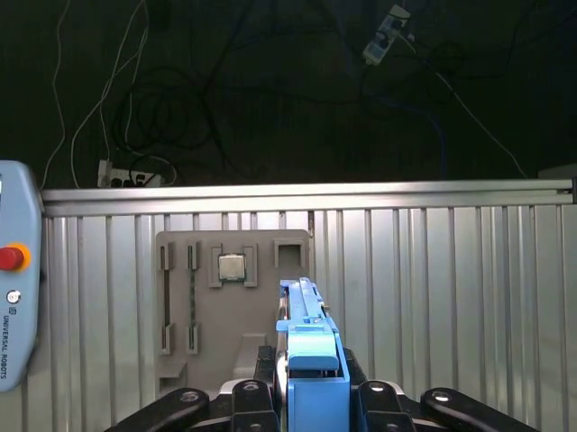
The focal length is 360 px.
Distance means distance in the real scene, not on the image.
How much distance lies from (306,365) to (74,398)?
1.655 ft

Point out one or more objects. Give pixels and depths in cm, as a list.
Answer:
- disk (312, 359): 12.3 cm
- small square chip (233, 265): 47.1 cm
- ribbed metal bench (433, 297): 49.8 cm
- grey fixture plate (202, 346): 48.0 cm

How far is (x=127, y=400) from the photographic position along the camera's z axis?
48.4 centimetres

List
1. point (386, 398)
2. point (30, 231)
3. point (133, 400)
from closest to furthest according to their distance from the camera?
point (386, 398)
point (30, 231)
point (133, 400)

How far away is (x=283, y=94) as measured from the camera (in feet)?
4.318

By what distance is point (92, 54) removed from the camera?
1304mm

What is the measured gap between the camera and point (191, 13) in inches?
51.31

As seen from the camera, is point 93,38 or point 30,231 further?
point 93,38

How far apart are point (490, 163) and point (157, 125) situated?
126.3cm

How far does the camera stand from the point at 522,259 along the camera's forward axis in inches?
19.82

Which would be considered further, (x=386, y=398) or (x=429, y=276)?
(x=429, y=276)

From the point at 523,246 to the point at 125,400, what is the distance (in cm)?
59.7

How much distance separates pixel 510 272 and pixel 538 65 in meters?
1.257

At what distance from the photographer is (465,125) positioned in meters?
1.345

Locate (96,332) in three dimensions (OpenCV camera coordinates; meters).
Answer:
(-0.264, 0.153, 0.484)

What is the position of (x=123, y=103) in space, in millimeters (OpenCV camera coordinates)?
(-607, -435, 1305)

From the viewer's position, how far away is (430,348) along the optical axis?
0.497m

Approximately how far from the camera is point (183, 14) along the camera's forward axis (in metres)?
1.304
